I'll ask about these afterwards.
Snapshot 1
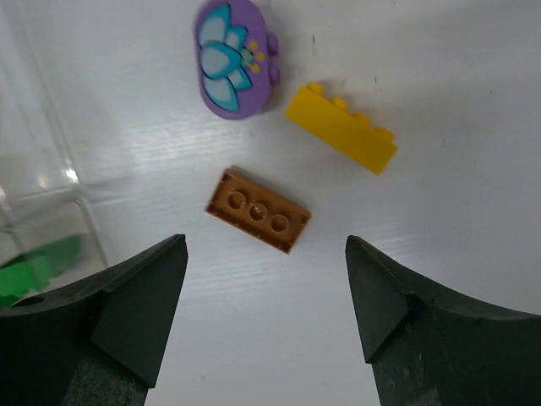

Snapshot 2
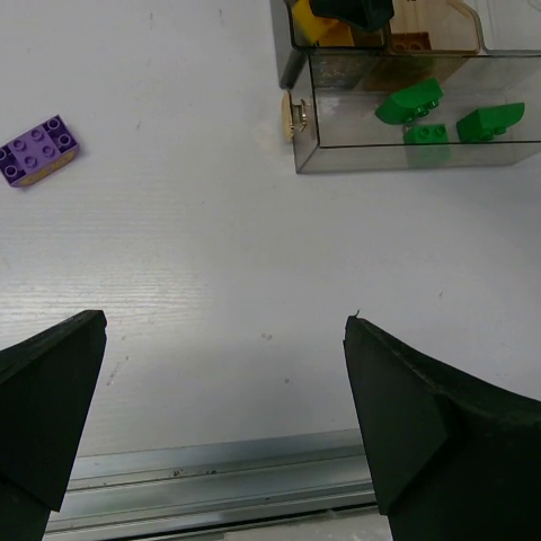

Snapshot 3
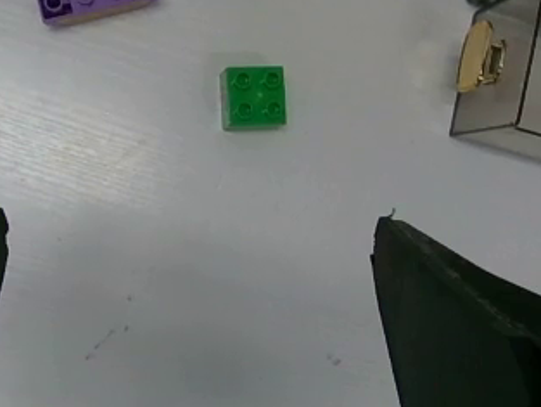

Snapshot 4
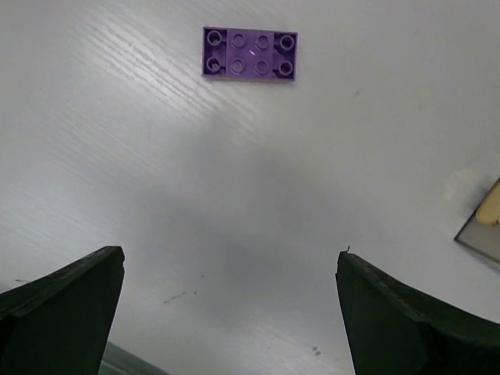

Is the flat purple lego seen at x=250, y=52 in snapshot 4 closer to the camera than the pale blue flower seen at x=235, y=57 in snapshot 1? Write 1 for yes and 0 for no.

0

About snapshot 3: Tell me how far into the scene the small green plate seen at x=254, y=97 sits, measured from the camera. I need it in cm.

36.0 centimetres

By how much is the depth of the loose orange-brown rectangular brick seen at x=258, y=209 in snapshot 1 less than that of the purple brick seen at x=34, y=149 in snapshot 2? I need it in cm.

12.7 centimetres

